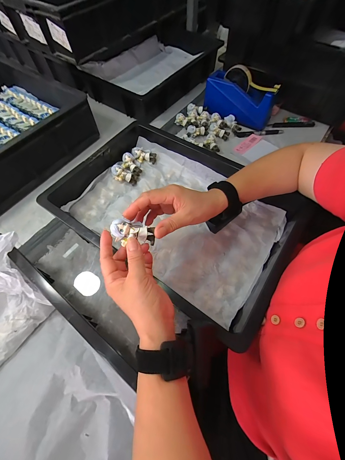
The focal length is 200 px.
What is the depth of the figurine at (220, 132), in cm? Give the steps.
Edge pixels: (209, 126), (228, 137)
True size ≈ 6.5 cm
Size in pixels = √((228 - 209)² + (137 - 126)²) = 22 px
Distance from the camera = focal length × true size / size in pixels = 200 × 6.5 / 22 = 59.1 cm
